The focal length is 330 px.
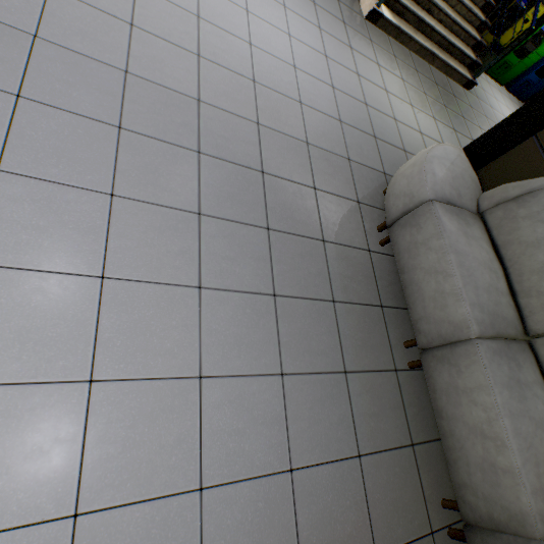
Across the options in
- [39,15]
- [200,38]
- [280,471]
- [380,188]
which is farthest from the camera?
[380,188]

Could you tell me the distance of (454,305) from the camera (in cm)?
220

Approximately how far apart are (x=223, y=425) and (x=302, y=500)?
59 centimetres

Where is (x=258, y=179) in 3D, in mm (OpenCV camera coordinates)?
(-103, -691, 2466)

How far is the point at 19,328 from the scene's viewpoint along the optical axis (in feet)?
4.58

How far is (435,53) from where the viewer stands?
541cm

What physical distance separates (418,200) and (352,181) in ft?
2.33

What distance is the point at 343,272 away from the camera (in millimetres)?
2546

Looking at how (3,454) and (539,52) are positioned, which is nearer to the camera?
(3,454)

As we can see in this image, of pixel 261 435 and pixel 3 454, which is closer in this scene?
pixel 3 454

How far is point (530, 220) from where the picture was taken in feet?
8.08

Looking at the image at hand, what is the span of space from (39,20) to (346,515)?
3.45 m

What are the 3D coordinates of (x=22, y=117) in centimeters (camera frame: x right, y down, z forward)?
(-132, -82, 176)

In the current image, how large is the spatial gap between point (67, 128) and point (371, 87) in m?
3.59

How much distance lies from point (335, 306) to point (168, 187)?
139 centimetres

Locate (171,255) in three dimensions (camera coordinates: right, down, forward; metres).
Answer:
(-0.58, -0.09, 1.88)

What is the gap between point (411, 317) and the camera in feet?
8.23

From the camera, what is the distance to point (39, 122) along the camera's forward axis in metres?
1.79

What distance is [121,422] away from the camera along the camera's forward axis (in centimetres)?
145

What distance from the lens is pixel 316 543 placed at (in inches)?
65.2

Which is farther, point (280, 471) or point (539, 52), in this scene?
point (539, 52)

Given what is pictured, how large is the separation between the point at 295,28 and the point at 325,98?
0.99 m

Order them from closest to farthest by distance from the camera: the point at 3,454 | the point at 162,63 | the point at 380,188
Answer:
the point at 3,454 → the point at 162,63 → the point at 380,188
